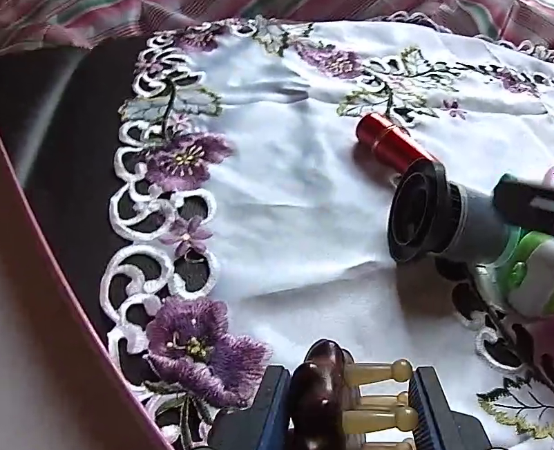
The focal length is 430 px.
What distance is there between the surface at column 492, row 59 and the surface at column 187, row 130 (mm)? 397
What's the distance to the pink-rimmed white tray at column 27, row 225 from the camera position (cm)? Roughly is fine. 19
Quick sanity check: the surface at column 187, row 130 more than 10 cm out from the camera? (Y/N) Y
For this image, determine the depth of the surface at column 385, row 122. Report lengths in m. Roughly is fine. 0.29
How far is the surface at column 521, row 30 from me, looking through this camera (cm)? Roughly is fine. 52
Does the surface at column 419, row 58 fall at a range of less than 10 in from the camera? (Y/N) N
